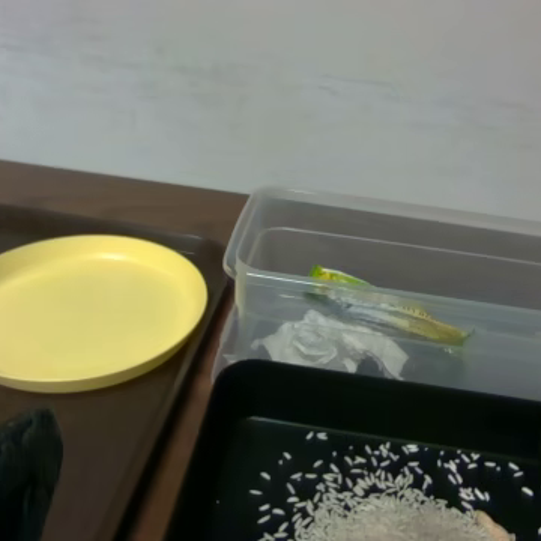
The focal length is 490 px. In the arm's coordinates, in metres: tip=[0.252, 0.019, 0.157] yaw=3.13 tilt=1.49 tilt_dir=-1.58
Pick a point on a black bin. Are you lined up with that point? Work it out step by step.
Black bin: at (265, 397)
Spot straight below the gripper: below the picture
Offset right in the picture ≈ -0.006 m
Offset up in the picture ≈ 0.161 m
Picture right, in the arm's axes = (cos(yaw), sin(yaw)) = (cos(3.13), sin(3.13)) = (-1.000, 0.012)
Picture up, in the arm's axes = (-sin(yaw), cos(yaw)) = (-0.012, -1.000)
Move = offset right × picture right + offset up × picture up = -0.006 × (-1.000, 0.012) + 0.161 × (-0.012, -1.000) = (0.004, -0.161) m
New position = tip + move = (0.252, 0.019) + (0.004, -0.161) = (0.256, -0.142) m
Length of the move = √(0.004² + (-0.161)²) = 0.161 m
Lined up (within 0.02 m)? 0.161 ≥ 0.02, so no
